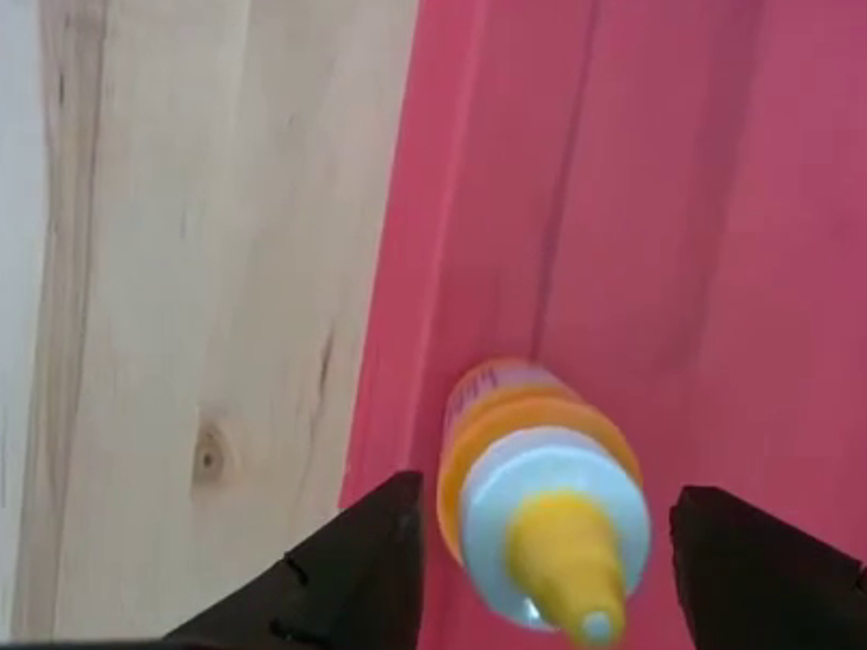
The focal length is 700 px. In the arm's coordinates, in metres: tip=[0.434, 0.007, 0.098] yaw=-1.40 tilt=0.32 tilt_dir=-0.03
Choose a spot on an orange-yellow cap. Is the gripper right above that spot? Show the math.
Orange-yellow cap: at (562, 537)
Spot straight below the gripper: (558, 506)
Gap right in the image ~ -0.003 m
Gap up in the image ~ 0.001 m
Image right, in the arm's axes = (cos(yaw), sin(yaw)) = (cos(-1.40), sin(-1.40)) = (0.170, -0.985)
Image up, in the arm's axes = (-sin(yaw), cos(yaw)) = (0.985, 0.170)
Move = gap right * image right + gap up * image up = -0.003 * (0.170, -0.985) + 0.001 * (0.985, 0.170) = (0.000, 0.003) m
New position = tip + move = (0.434, 0.007) + (0.000, 0.003) = (0.434, 0.010) m
Distance to move = sqrt(0.000**2 + 0.003**2) = 0.003 m
Lined up (within 0.02 m)? 0.003 < 0.02, so yes
